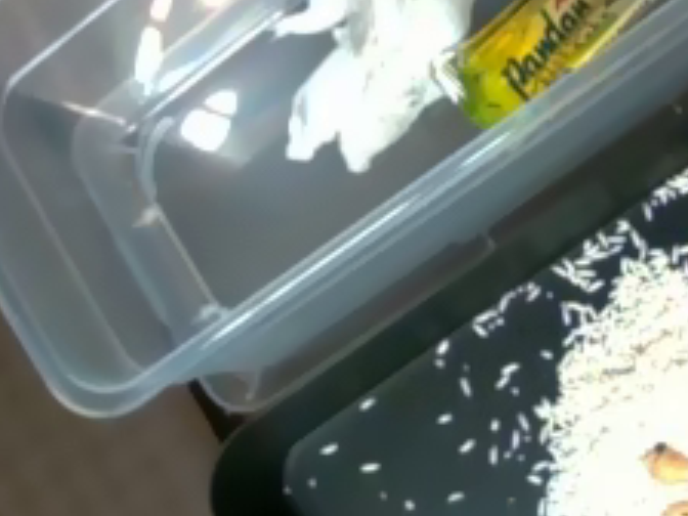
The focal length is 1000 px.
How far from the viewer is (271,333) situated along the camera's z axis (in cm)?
33.8

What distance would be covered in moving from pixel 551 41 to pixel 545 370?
11.8 centimetres

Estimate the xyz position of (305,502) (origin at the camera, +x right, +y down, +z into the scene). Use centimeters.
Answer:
(-1.3, 9.2, 38.4)

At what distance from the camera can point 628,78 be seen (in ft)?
0.930

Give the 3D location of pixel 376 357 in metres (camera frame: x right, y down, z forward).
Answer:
(0.014, 0.038, 0.379)

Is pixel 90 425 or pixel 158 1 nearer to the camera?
pixel 158 1

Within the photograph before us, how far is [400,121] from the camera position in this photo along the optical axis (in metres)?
0.364

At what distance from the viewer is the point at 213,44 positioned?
0.404m

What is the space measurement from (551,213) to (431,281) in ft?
0.167

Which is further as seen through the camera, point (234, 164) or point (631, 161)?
point (234, 164)

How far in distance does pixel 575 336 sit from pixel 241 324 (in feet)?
0.412

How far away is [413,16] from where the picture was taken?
0.357m

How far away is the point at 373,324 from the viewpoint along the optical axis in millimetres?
379

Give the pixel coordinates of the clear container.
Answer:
(124,231)

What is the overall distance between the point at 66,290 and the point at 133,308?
2.7 centimetres

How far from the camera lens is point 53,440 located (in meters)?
0.425

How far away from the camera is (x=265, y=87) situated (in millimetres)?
401

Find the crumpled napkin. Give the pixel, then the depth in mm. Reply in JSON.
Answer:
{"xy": [373, 44], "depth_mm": 362}
